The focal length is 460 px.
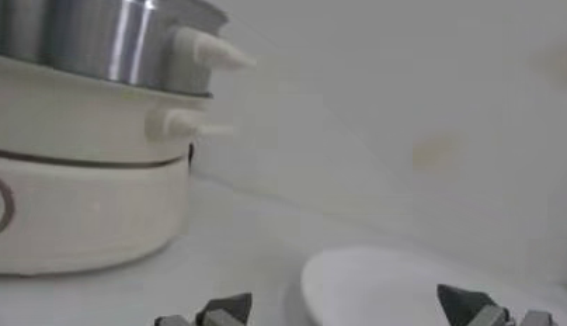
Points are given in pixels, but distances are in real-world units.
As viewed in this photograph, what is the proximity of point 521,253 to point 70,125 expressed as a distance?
0.656 metres

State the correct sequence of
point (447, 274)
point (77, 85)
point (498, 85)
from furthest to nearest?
point (498, 85)
point (447, 274)
point (77, 85)

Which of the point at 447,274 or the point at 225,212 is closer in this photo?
the point at 447,274

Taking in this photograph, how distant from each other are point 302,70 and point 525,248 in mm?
444

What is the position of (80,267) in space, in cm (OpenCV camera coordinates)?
(-14.8, 7.7, 35.0)

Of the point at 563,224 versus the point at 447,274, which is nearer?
the point at 447,274

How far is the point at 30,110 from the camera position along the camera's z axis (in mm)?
307

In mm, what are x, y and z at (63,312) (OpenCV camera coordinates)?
(-145, 100, 315)

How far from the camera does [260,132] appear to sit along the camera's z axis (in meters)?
0.724

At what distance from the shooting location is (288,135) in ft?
2.356

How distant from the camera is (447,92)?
680mm

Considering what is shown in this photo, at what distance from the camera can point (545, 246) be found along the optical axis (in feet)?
2.244

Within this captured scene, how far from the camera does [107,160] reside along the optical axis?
0.346 metres

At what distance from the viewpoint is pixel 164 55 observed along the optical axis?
13.88 inches

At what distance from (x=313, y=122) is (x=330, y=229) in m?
0.170

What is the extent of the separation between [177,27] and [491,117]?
0.506 m

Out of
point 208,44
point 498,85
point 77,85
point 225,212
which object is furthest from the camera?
point 498,85

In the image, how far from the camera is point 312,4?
0.696 metres

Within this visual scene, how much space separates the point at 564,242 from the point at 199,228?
55.8 cm

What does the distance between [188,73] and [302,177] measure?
1.211ft

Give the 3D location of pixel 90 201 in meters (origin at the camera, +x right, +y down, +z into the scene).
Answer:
(-0.136, 0.028, 0.341)

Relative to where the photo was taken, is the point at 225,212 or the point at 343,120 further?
the point at 343,120

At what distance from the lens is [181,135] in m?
0.360
